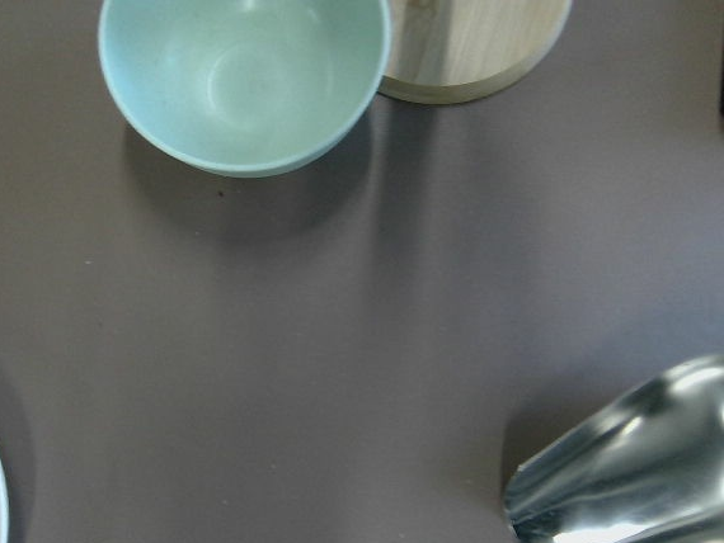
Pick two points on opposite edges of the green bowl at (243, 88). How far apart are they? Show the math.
Real size ≈ 12.1 cm
Opposite edges: (109, 88), (376, 88)
Size in pixels = 376 - 109 = 267 px
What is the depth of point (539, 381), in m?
0.299
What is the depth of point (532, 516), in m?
0.283
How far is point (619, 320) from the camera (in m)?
0.301
